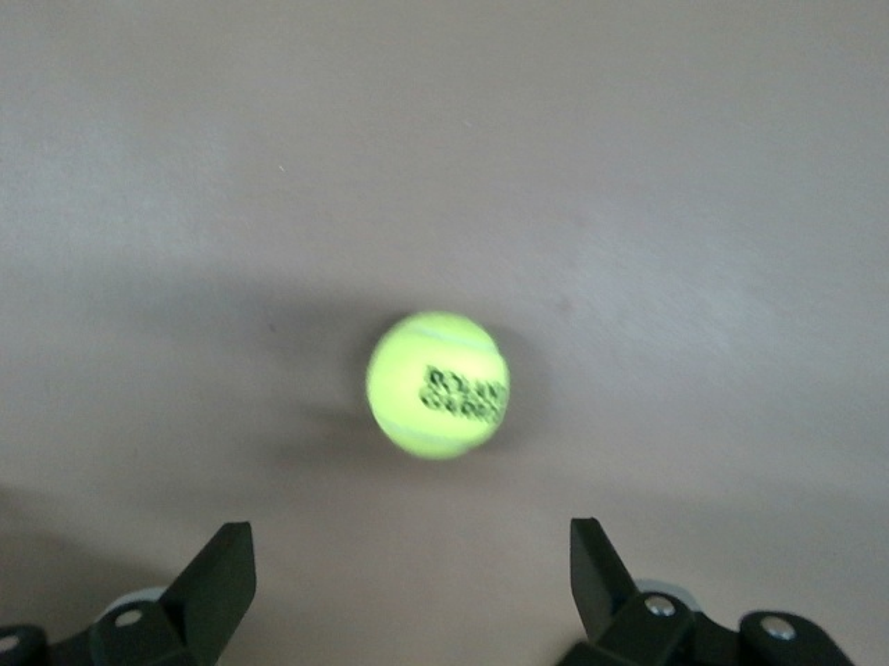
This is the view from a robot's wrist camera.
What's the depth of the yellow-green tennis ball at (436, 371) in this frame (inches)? Approximately 9in
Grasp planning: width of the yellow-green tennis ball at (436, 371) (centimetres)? Approximately 6cm
